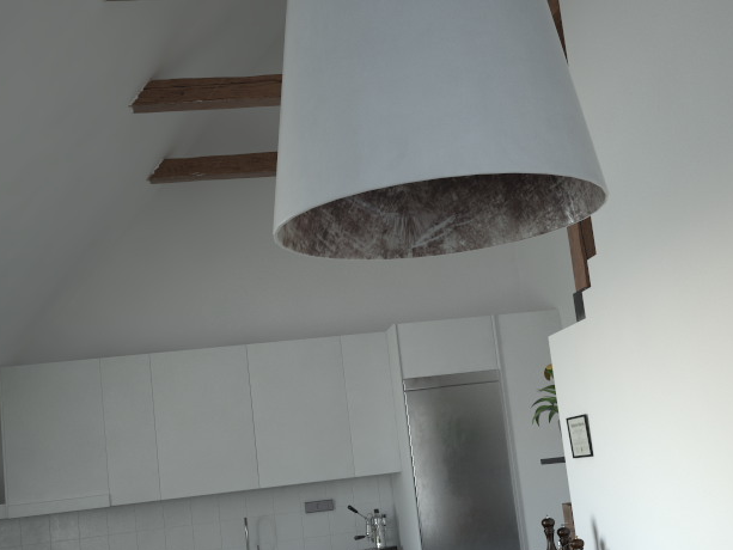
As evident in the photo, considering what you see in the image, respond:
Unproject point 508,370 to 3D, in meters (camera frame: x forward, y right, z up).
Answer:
(6.63, 0.90, -0.60)

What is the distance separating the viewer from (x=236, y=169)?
22.9ft

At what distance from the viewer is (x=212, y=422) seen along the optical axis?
21.7ft

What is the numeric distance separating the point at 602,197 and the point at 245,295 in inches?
206

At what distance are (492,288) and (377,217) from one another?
5.05m

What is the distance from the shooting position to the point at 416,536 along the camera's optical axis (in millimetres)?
6366

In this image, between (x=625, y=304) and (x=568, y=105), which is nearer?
(x=568, y=105)

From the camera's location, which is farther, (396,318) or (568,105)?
(396,318)

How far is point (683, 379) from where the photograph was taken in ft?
11.7

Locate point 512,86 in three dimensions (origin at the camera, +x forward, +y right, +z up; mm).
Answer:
(1961, 270, 347)

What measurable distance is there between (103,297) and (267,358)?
4.11ft

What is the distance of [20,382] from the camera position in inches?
256

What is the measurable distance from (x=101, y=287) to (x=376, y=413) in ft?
6.68

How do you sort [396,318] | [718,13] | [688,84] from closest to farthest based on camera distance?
1. [718,13]
2. [688,84]
3. [396,318]

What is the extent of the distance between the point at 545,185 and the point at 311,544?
503cm

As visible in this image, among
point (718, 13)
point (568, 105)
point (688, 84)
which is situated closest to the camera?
point (568, 105)

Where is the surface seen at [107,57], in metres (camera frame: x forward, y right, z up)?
(4.89, -1.18, 0.98)

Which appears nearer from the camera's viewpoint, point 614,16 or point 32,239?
point 614,16

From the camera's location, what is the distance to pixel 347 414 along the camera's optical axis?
6.73 m

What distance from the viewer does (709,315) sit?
333 cm

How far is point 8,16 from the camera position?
12.4 ft

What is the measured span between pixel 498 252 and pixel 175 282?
227cm

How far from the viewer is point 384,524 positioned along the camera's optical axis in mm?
6883
